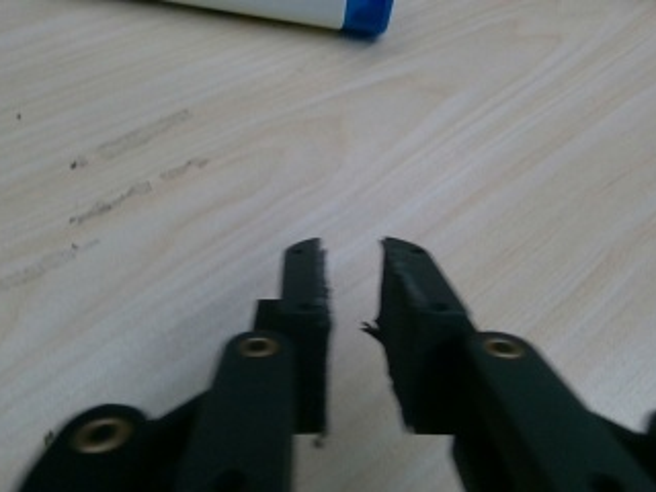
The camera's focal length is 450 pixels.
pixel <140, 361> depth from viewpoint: 0.13 m.
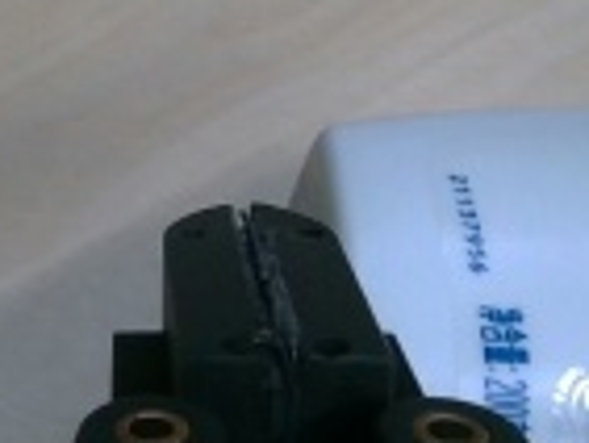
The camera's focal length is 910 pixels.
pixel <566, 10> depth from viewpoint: 0.18 m.
